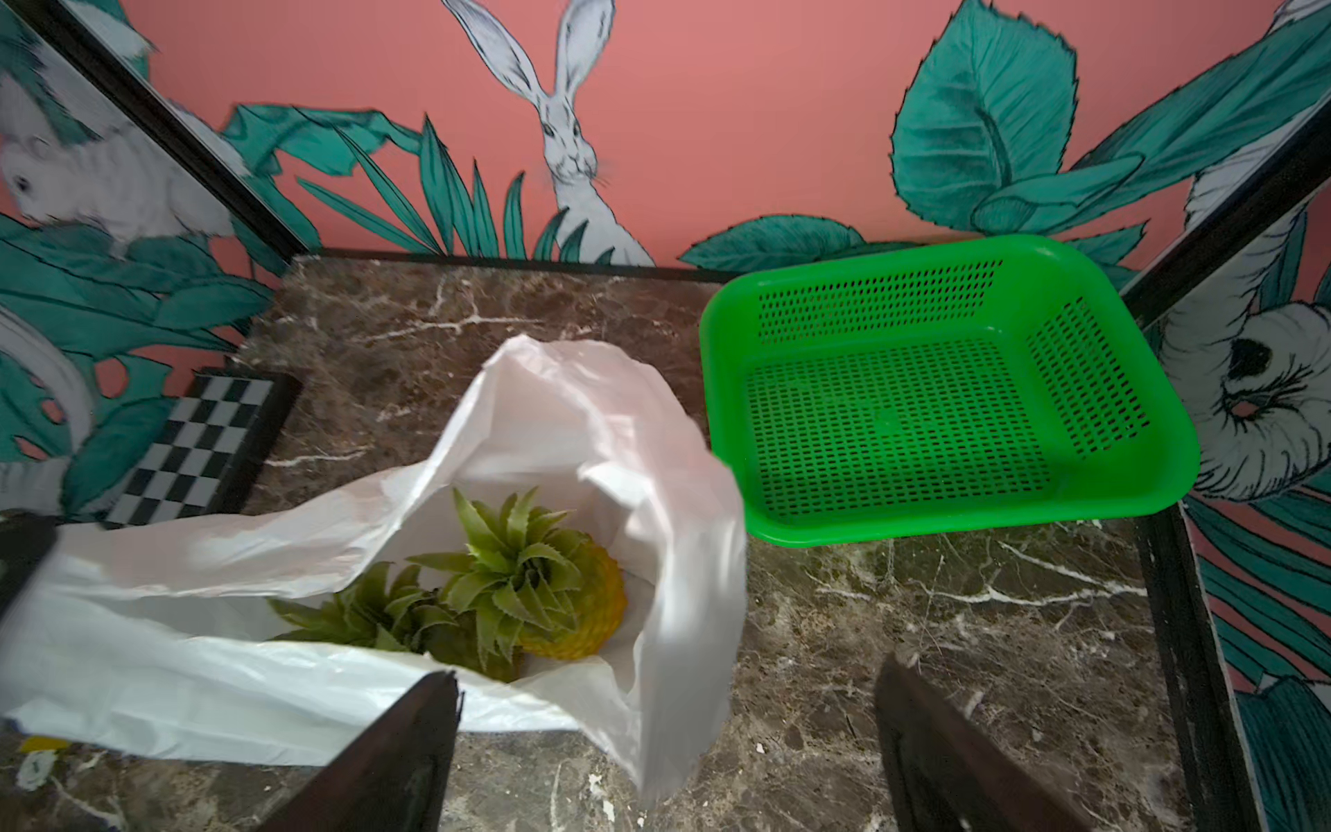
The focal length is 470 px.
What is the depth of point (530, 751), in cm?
42.4
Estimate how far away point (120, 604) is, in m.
0.22
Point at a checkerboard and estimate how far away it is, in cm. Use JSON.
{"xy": [196, 460], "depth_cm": 57.0}
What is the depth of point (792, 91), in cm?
45.0
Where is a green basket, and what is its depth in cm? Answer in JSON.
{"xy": [940, 388], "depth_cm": 51.3}
